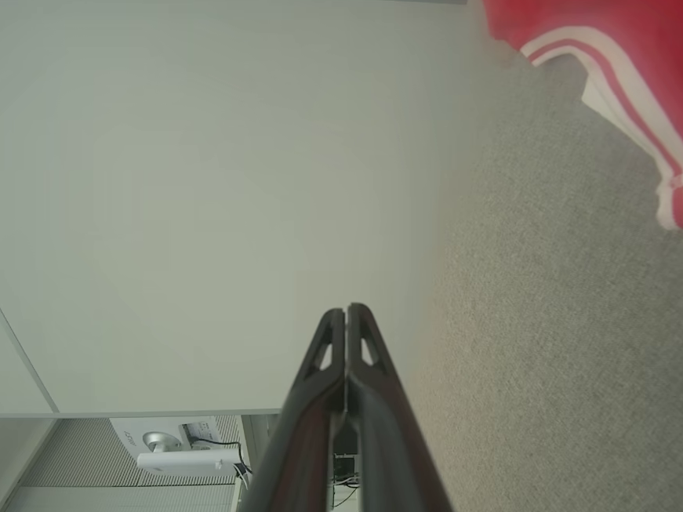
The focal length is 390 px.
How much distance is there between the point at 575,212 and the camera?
7.54 inches

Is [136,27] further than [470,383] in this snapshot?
Yes

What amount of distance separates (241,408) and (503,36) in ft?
3.180

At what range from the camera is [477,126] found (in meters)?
0.307

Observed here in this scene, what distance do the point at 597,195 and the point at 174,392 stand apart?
3.262 ft

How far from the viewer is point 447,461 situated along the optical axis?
0.373 m

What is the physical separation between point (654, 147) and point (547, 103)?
9.7 centimetres

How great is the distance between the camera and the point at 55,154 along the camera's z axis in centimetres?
63.2

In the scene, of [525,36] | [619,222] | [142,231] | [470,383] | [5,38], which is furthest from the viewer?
[142,231]

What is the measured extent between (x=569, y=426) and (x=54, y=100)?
0.771m

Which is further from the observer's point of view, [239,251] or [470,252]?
[239,251]

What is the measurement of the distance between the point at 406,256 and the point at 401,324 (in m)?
0.183

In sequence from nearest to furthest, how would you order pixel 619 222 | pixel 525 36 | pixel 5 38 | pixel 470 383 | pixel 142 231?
pixel 619 222 < pixel 525 36 < pixel 470 383 < pixel 5 38 < pixel 142 231

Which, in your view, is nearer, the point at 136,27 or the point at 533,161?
the point at 533,161

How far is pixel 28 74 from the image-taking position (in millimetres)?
562

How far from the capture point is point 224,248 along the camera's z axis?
0.756 metres

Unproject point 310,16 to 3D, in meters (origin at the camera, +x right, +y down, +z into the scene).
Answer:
(-0.047, -0.367, 0.579)

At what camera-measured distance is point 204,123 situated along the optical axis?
0.639 metres

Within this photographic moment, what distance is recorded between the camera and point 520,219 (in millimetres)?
241

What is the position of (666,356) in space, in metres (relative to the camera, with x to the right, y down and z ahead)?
(0.126, 0.039, 0.145)

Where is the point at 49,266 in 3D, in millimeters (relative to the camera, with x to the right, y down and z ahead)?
(-564, 21, 731)

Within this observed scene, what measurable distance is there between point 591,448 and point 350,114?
58.5cm

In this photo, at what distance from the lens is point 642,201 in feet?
0.505
